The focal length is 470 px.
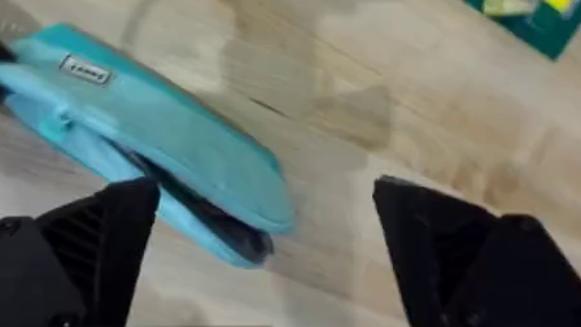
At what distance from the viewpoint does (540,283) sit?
12.0 centimetres

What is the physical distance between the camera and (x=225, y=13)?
356 mm

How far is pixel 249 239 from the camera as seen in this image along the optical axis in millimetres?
341

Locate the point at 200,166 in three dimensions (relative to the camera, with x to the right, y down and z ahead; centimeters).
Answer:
(-5.7, 0.2, 29.5)

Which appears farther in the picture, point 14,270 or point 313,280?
point 313,280

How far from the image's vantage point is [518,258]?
0.129m

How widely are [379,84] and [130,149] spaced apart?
206mm

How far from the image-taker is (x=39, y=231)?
0.134 meters

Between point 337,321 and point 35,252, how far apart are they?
1.208 feet

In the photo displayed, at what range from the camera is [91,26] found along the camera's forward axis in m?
0.343

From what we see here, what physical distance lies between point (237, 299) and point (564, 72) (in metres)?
0.345

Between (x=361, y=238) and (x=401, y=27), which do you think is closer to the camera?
(x=401, y=27)

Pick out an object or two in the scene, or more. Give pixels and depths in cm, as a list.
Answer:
- bag (156,122): 29.9 cm

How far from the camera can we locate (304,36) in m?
0.371

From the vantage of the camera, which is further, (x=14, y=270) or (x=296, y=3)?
(x=296, y=3)

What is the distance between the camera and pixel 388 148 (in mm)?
410

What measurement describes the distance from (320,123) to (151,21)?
15.6 centimetres

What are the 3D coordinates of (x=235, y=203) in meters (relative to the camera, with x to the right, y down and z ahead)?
(-0.036, 0.025, 0.304)
